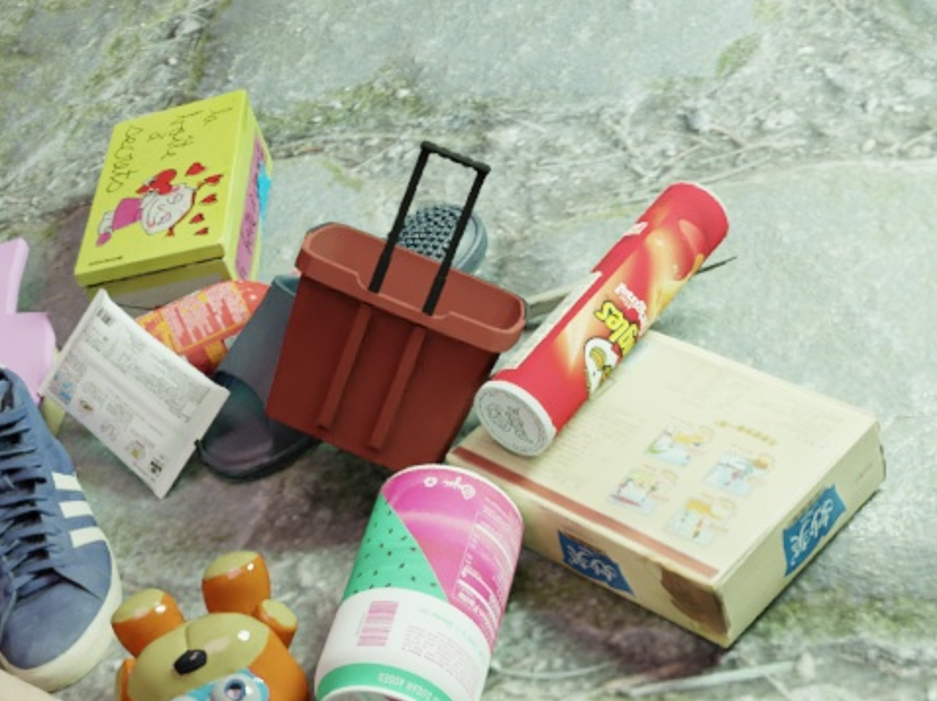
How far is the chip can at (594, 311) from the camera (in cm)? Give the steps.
Opposite edges: (716, 197), (494, 439)
True size parallel to the image plane ≈ 20.1 cm
Apparent size = √((716 - 494)² + (439 - 197)²) = 328 px
Focal length ≈ 1800 px
Depth = focal length × true size / apparent size = 1800 × 20.1 / 328 = 110.3 cm
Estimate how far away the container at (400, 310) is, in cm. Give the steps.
Opposite edges: (471, 157), (346, 452)
True size parallel to the image plane ≈ 19.7 cm
Apparent size = √((471 - 346)² + (452 - 157)²) = 320 px
Depth = focal length × true size / apparent size = 1800 × 19.7 / 320 = 110.8 cm
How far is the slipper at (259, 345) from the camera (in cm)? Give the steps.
Opposite edges: (448, 202), (207, 470)
True size parallel to the image plane ≈ 24.8 cm
Apparent size = √((448 - 207)² + (470 - 202)²) = 360 px
Depth = focal length × true size / apparent size = 1800 × 24.8 / 360 = 124.0 cm
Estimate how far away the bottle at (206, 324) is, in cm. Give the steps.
Opposite edges: (161, 342), (296, 279)
True size parallel to the image plane ≈ 10.7 cm
Apparent size = √((296 - 161)² + (342 - 279)²) = 149 px
Depth = focal length × true size / apparent size = 1800 × 10.7 / 149 = 129.3 cm
